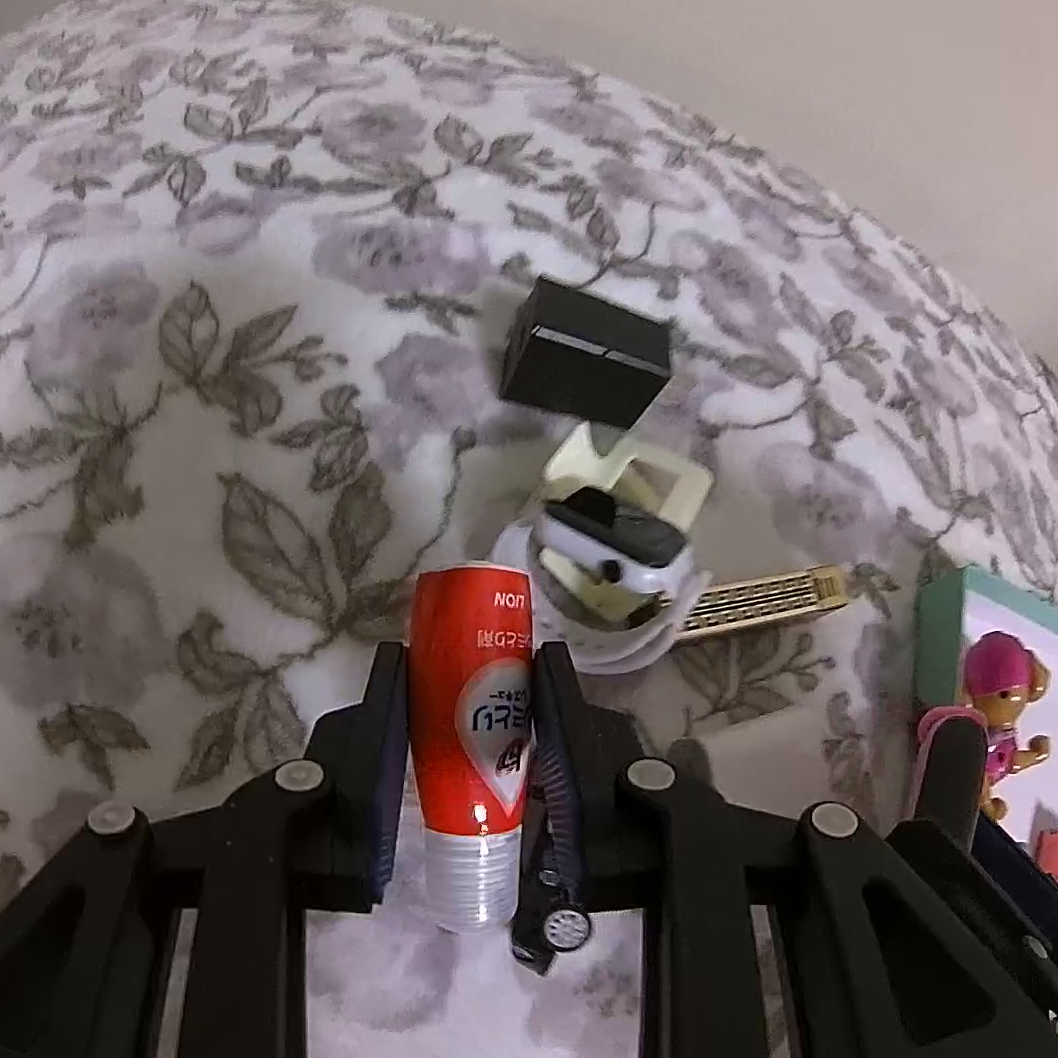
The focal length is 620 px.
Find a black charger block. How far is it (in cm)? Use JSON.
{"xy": [581, 356], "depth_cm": 19.2}
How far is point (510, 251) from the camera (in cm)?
25.3
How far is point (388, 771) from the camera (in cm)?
8.6
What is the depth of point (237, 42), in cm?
33.5
